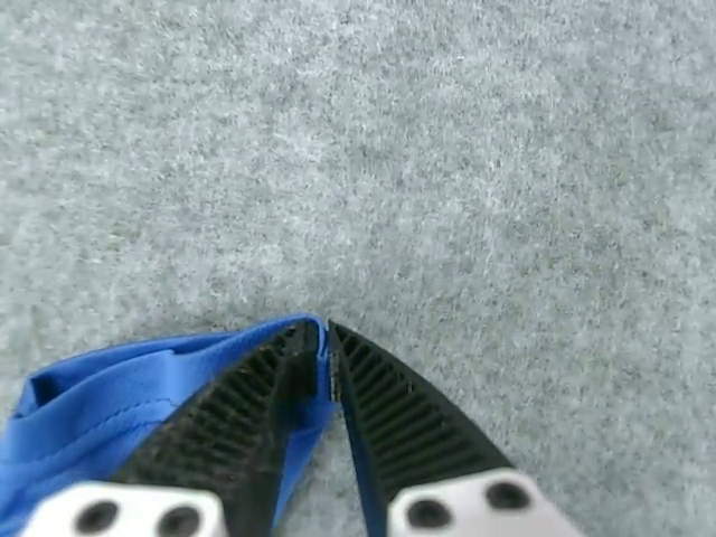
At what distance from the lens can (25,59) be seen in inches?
5.93

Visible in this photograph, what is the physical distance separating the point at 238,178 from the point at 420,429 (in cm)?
9.4

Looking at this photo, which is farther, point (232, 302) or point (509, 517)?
point (232, 302)

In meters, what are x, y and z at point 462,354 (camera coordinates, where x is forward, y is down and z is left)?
(0.157, 0.029, -0.034)

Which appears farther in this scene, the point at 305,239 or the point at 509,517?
the point at 305,239

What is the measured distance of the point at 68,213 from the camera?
14.9 centimetres

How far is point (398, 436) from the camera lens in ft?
0.304

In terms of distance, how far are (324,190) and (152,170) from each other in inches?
2.02

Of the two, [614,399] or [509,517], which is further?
[614,399]

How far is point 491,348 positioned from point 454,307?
17 mm

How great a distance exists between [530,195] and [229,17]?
10.8 centimetres

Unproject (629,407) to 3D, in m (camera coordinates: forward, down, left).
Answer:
(0.162, 0.047, -0.088)

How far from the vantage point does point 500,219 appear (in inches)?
6.32

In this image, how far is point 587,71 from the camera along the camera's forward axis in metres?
0.166

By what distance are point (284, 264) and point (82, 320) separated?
6.0 centimetres

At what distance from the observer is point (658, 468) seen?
6.37 inches

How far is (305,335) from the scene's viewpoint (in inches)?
5.06

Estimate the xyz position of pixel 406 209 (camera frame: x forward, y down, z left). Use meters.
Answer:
(0.158, -0.016, -0.017)

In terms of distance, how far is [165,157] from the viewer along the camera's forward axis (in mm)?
152

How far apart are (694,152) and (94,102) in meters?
0.190

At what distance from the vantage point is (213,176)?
15.3 cm
